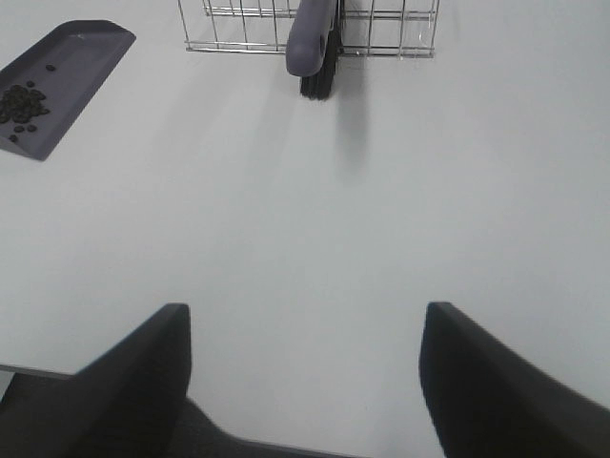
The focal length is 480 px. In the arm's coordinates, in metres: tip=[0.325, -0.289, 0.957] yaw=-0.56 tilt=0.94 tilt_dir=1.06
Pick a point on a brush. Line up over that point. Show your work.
Brush: at (314, 39)
Going straight down, the gripper lands at: (317, 452)
Error right in the image ≈ 0.004 m
Error up in the image ≈ 0.267 m
Image right, in the arm's axes = (cos(yaw), sin(yaw)) = (cos(-0.56), sin(-0.56)) = (0.847, -0.531)
Image up, in the arm's axes = (-sin(yaw), cos(yaw)) = (0.531, 0.847)
Move = error right × image right + error up × image up = 0.004 × (0.847, -0.531) + 0.267 × (0.531, 0.847) = (0.145, 0.224) m
New position = tip + move = (0.325, -0.289) + (0.145, 0.224) = (0.470, -0.065) m
Distance to move = √(0.145² + 0.224²) = 0.267 m
Lined up to begin with (within 0.02 m)? 0.267 ≥ 0.02, so no
